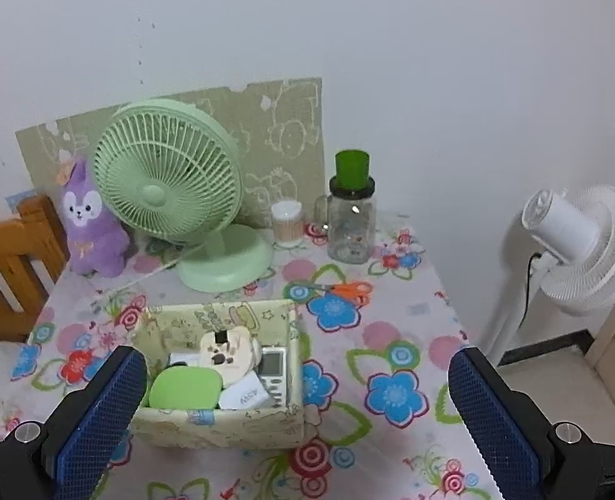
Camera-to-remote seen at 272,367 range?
Roughly 46.0 centimeters from the viewpoint.
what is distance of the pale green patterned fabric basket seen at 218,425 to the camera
That's 34.4 centimeters.
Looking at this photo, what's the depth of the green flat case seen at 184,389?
Somewhere near 41.4 centimeters.
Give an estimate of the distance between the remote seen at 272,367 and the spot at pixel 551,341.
approx 124.5 centimeters
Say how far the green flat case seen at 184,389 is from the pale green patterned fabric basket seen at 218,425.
Close to 9.1 centimeters.
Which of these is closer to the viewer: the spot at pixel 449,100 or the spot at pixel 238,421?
The spot at pixel 238,421 sits closer.
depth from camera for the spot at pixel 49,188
It's roughly 64.6 centimeters from the lens.
